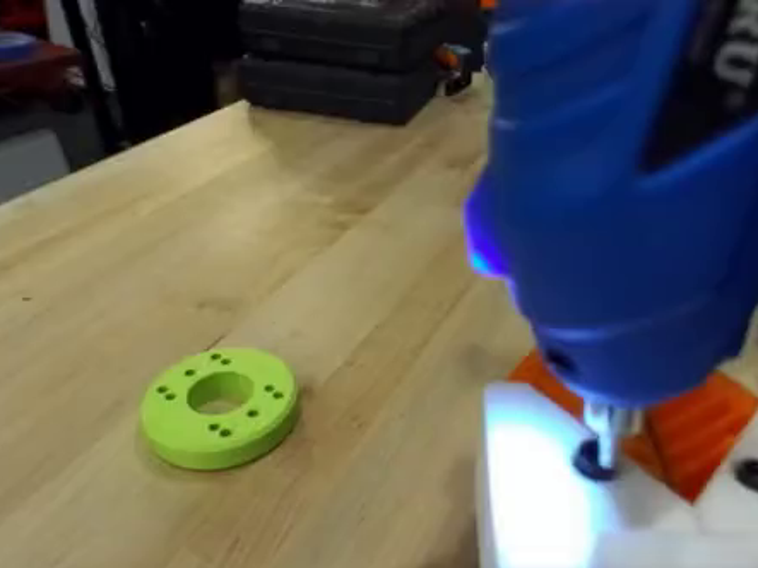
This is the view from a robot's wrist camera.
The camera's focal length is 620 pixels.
The lime-green disc is approximately 0.086 m in width.
